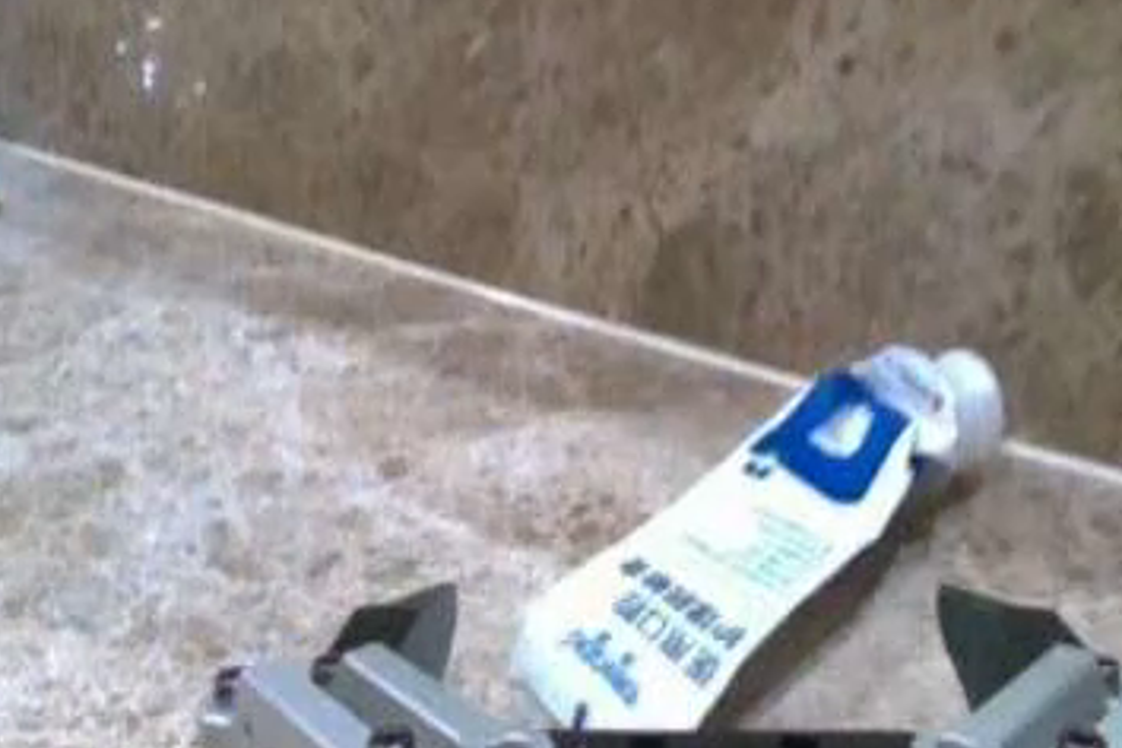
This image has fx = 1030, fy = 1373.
Prompt: Next, the distance between the white-blue tube @ <733, 562> and the beige marble countertop @ <103, 549>. No need to be exact. Reply in plain English.
Response: The distance is about 17 cm.

Prompt: Please estimate the real-world length of the white-blue tube @ <733, 562>, taking its longest visible dimension. No need to be exact. Reply in plain English.
Response: Roughly 15 cm at its longest.

Prompt: I want to know how far the beige marble countertop @ <103, 549> is from the camera. No need to be exact. Reply in plain English.
Response: 28 cm.

